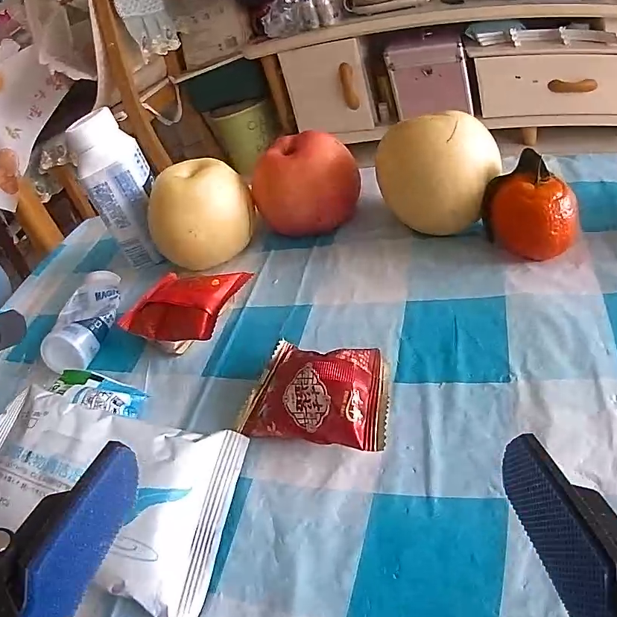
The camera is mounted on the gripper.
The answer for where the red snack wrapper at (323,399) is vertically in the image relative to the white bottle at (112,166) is down.
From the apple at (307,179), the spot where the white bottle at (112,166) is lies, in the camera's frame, 14.6 cm to the left, 2.2 cm up and 1.3 cm forward.
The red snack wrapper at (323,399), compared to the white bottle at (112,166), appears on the right side in the image.
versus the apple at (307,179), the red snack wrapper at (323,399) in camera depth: closer
